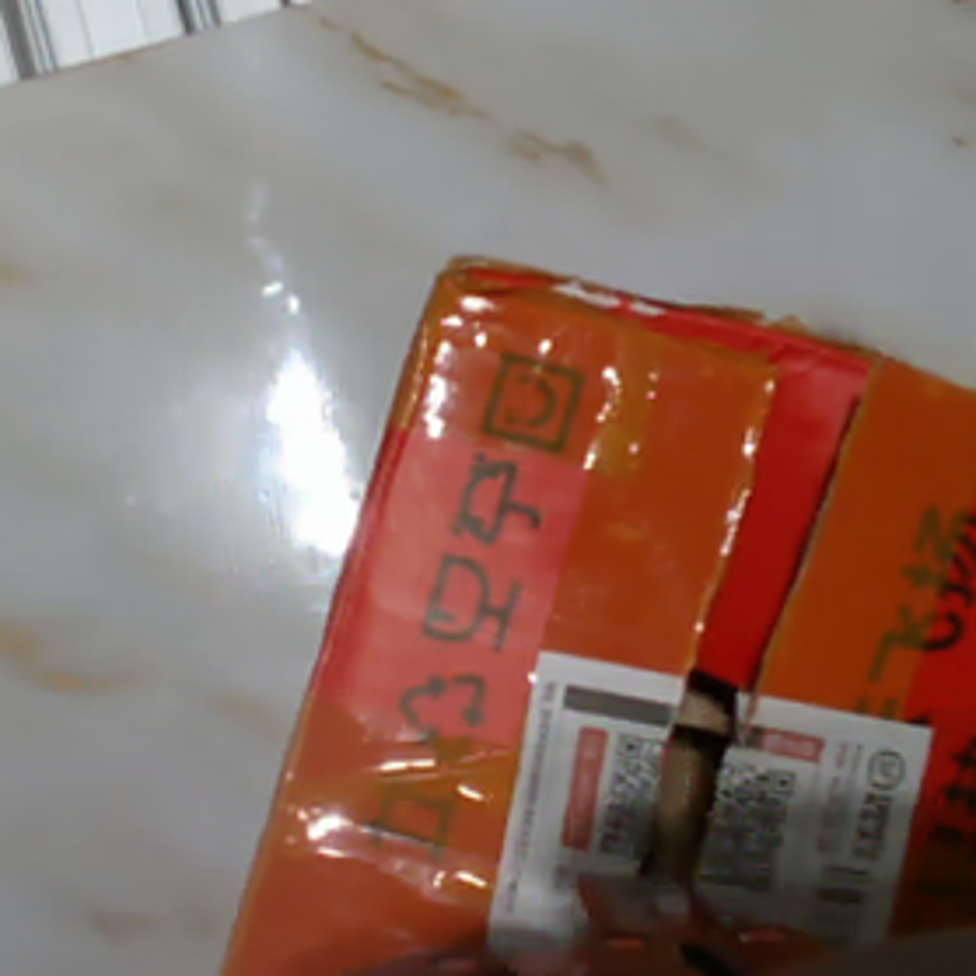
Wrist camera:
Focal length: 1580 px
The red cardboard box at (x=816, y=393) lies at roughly 0.267 metres from the camera.
